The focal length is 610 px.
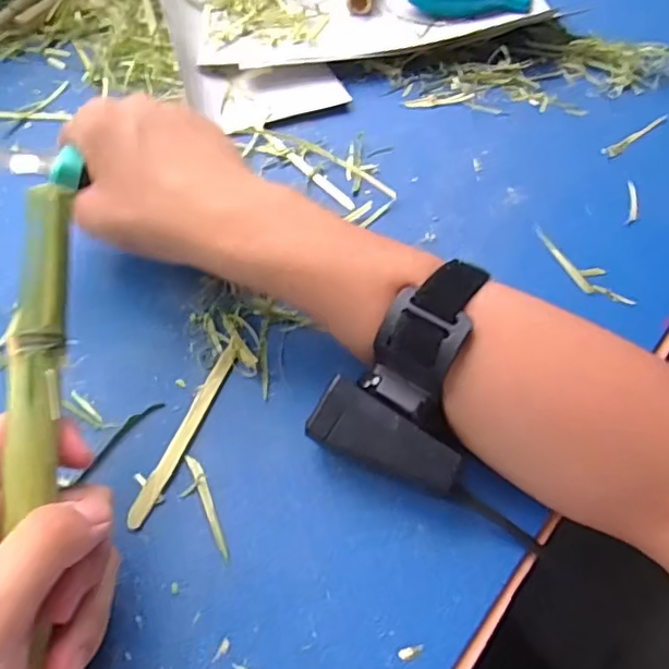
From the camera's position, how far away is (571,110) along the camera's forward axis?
45.2cm

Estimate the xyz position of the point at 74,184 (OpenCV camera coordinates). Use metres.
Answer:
(-0.137, -0.079, 0.310)

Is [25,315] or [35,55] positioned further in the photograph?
[35,55]

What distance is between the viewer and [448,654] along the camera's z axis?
0.273 metres

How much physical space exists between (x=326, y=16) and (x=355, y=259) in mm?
318

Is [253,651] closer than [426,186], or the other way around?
[253,651]

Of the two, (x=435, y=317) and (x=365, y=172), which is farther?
(x=365, y=172)

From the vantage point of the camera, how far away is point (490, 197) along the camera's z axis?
1.331 ft

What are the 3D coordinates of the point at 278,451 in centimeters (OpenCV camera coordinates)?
(-2.8, 5.8, 31.0)

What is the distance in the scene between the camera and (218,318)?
346 millimetres

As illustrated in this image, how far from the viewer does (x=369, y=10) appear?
1.640ft

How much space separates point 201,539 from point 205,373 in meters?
0.085

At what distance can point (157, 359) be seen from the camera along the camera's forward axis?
33.5 cm

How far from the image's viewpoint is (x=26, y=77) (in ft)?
1.483

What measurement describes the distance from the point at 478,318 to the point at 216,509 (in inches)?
5.92

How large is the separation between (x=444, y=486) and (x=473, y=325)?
72 mm

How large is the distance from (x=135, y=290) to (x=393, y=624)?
0.221 m

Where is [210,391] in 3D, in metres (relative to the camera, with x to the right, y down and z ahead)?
(-0.065, 0.029, 0.321)

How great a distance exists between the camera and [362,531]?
29.3 cm

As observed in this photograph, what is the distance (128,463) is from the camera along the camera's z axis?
303mm

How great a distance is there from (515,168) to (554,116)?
6.9cm

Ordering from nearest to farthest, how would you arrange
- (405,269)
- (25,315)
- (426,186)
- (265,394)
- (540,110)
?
(25,315) → (405,269) → (265,394) → (426,186) → (540,110)

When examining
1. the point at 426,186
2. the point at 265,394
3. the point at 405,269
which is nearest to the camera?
the point at 405,269
